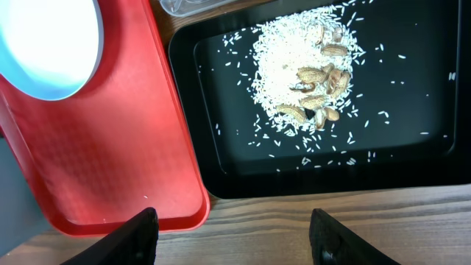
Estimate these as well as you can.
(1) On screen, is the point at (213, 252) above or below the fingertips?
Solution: Below
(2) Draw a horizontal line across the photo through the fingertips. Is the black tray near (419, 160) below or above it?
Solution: Above
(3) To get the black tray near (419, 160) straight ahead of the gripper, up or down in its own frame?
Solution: Down
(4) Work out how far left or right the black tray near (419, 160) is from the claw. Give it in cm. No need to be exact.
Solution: Right 19 centimeters
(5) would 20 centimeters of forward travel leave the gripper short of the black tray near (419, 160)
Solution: No
